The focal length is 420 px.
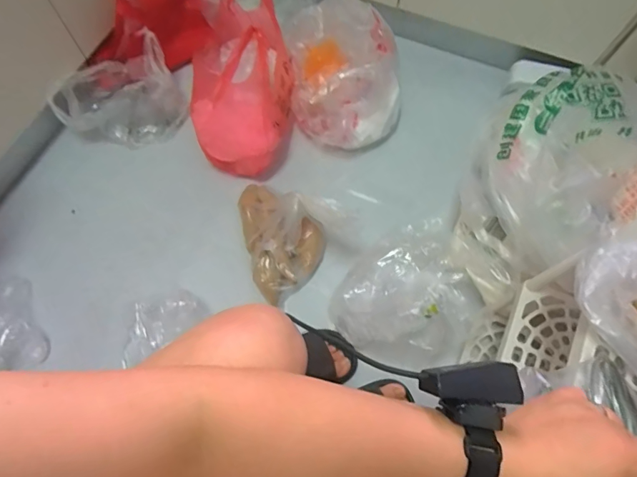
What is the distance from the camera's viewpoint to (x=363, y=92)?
0.936m

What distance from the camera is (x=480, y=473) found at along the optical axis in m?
0.307

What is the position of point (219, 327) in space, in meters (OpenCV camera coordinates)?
(-0.088, 0.078, 0.367)

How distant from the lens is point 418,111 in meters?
1.138

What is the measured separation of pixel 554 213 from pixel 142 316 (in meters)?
0.698

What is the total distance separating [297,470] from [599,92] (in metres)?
0.642

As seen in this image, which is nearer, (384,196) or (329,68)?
(329,68)

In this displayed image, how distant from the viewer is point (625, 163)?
2.100 ft

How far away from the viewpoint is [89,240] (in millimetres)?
978

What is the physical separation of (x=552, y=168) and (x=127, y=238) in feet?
2.960

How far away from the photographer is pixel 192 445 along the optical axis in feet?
0.848

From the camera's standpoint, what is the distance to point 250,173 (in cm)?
94.2

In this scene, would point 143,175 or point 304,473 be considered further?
point 143,175

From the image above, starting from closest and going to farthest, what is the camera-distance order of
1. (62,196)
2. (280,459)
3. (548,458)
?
(280,459) < (548,458) < (62,196)

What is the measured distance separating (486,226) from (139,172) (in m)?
0.797

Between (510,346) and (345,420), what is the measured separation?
41.8 centimetres

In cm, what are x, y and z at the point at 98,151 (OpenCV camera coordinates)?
(-53.5, -21.1, 99.5)

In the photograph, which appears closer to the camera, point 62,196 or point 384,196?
point 62,196

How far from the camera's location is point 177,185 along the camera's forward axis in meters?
1.064

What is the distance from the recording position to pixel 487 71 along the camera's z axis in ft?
3.852

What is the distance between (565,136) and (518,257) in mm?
195

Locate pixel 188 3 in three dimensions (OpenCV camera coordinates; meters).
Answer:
(-0.317, -0.572, 1.008)

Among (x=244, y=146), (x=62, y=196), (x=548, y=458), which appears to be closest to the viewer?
(x=548, y=458)
